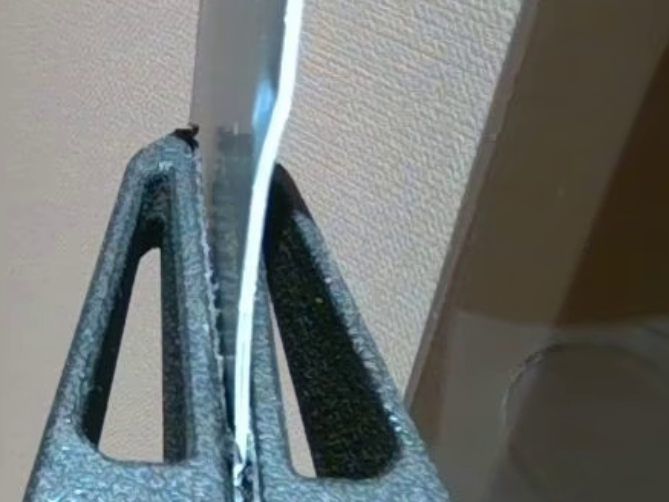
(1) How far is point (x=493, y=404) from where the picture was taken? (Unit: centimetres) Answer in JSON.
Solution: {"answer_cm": 18.3}
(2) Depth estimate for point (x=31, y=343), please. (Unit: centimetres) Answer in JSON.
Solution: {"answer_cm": 32.0}
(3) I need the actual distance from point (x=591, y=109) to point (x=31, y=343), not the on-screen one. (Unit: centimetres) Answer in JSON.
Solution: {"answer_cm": 22.2}
